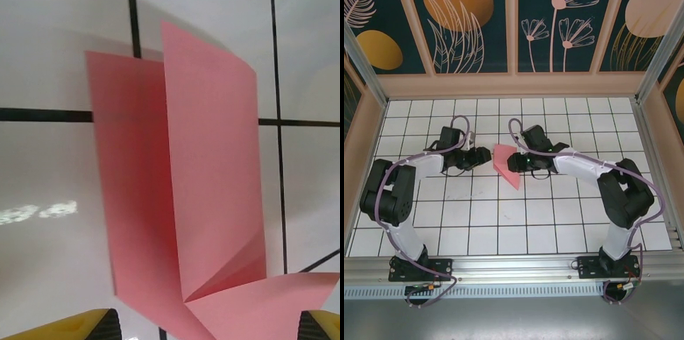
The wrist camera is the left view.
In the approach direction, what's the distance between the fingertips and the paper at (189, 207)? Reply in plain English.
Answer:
67 millimeters.
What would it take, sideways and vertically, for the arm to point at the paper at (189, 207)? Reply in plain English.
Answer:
Slide 8 millimeters to the left and 1 millimeter up.
